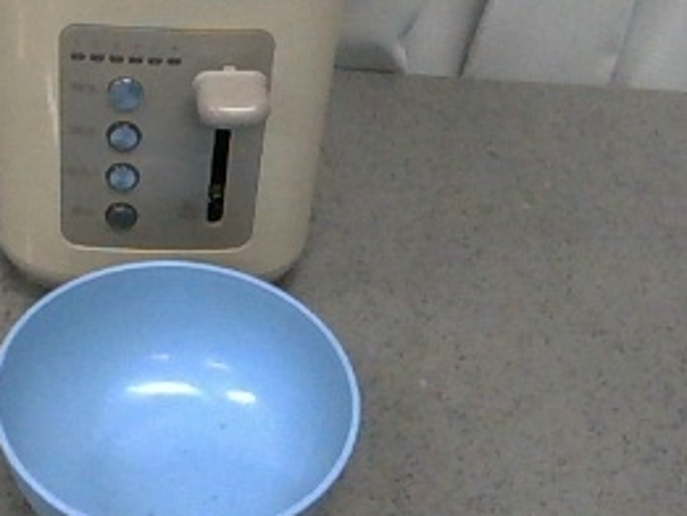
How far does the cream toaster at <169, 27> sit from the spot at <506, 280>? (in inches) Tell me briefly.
distance from the spot at <506, 280> to the cream toaster at <169, 27> is roughly 9.6 inches

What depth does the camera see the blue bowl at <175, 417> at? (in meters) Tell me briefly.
The blue bowl at <175, 417> has a depth from the camera of 0.444 meters.

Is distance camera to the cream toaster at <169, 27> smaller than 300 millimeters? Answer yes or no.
no

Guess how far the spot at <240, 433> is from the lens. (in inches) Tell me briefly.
The spot at <240, 433> sits 17.5 inches from the camera.

